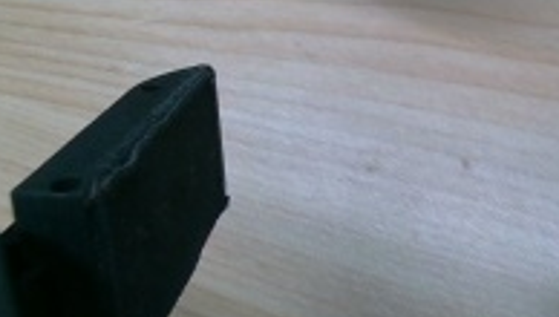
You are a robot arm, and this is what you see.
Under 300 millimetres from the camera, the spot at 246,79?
Yes.

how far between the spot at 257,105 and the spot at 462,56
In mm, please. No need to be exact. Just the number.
50

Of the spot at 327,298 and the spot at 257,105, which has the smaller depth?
spot at 327,298

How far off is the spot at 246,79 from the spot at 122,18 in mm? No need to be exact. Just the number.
39

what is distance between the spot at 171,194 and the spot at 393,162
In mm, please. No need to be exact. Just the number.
60

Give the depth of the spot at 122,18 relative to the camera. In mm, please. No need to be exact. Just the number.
167

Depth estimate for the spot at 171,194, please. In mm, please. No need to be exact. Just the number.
88

